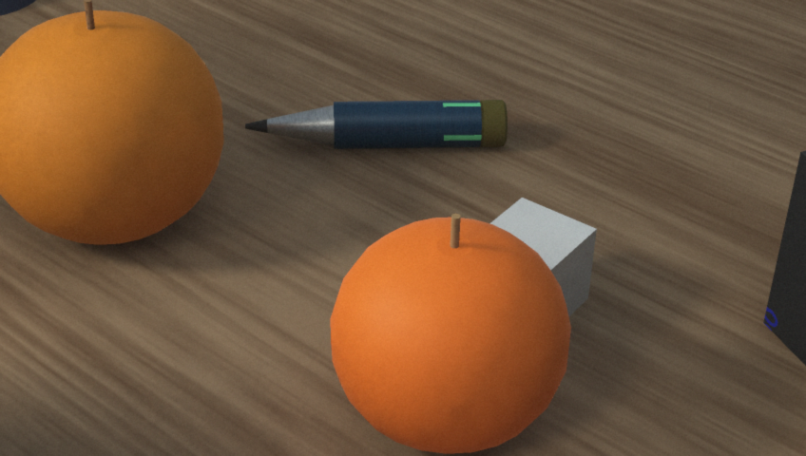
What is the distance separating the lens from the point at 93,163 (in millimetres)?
452

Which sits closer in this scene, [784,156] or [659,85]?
[784,156]

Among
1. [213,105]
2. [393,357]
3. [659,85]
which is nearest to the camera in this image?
[393,357]

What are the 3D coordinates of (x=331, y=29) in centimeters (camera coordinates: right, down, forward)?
(-3.2, -8.8, 63.2)

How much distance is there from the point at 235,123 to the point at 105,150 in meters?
0.120

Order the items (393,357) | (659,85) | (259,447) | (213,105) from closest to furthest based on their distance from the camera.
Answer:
(393,357) < (259,447) < (213,105) < (659,85)

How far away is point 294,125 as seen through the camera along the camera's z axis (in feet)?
1.784

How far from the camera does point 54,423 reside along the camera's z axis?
426 millimetres

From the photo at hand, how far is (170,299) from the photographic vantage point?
0.475 meters

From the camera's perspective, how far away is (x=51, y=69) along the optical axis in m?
0.455

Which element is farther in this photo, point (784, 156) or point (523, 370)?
point (784, 156)

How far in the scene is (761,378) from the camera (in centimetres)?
44.9

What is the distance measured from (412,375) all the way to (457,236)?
0.133ft

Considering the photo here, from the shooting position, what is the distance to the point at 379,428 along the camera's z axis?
40.4 centimetres

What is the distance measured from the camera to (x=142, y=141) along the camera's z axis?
1.493 ft

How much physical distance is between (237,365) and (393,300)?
0.084 m

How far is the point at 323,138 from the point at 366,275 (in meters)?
0.156

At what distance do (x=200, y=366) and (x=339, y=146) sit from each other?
12.9 cm

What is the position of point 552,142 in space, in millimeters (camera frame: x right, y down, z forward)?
(59, -33, 559)

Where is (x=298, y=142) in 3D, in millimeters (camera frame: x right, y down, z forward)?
(-41, -34, 556)

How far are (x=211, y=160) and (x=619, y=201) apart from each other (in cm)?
15.3

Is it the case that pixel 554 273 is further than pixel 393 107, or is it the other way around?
pixel 393 107

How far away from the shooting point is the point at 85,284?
481mm
